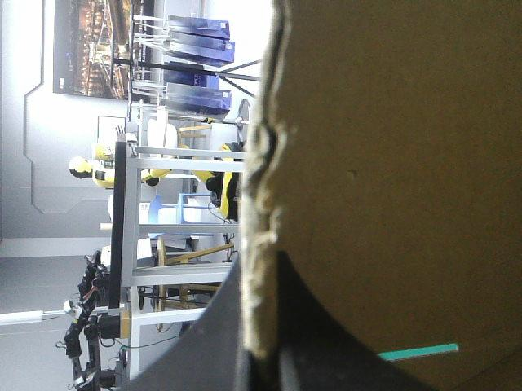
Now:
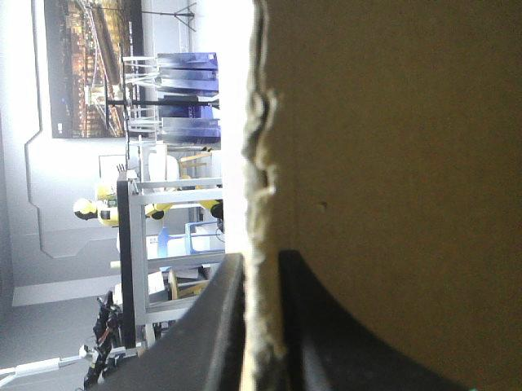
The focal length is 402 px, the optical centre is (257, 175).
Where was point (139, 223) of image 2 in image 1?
[134, 187]
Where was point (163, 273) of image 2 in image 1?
[152, 240]
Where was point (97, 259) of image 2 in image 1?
[87, 219]
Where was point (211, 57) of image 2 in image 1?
[223, 25]
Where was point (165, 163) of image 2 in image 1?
[164, 130]
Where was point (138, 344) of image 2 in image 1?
[121, 305]
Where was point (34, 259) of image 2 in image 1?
[25, 212]
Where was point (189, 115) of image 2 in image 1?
[195, 83]
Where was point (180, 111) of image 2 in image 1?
[186, 78]
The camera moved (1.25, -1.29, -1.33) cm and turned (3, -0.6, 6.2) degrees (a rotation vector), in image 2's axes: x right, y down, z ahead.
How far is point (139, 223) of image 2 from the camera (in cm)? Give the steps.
Match in image 1: (134, 187)
Lens distortion: small
Without the rotation = (134, 187) rotated by (-3, 0.6, -6.2) degrees = (141, 221)
Shift in x = 141 - 139 = 2 px, too small to triangulate
Estimated depth ~ 190.1 cm
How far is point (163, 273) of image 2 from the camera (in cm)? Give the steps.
Match in image 1: (152, 240)
Lens distortion: small
Without the rotation = (152, 240) rotated by (-3, 0.6, -6.2) degrees = (164, 272)
Shift in x = 164 - 163 = 1 px, too small to triangulate
Estimated depth ~ 356.8 cm
